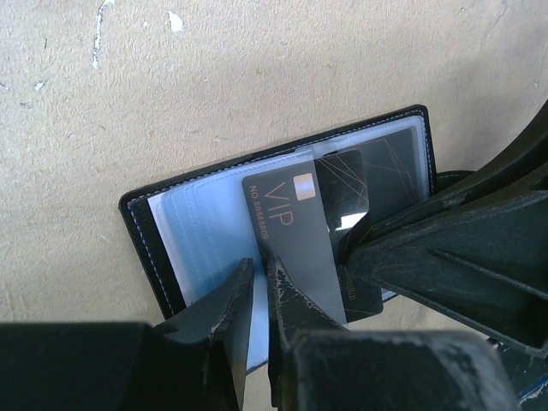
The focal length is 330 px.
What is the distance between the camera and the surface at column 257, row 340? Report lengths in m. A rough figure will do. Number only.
0.16
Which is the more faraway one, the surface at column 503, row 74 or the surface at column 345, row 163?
surface at column 503, row 74
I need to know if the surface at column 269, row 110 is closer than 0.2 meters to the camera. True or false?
true
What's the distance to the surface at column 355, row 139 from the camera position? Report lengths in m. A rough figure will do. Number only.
0.16
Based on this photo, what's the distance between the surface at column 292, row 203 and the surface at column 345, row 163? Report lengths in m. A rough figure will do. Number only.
0.03
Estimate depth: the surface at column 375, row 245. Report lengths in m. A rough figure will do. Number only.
0.15
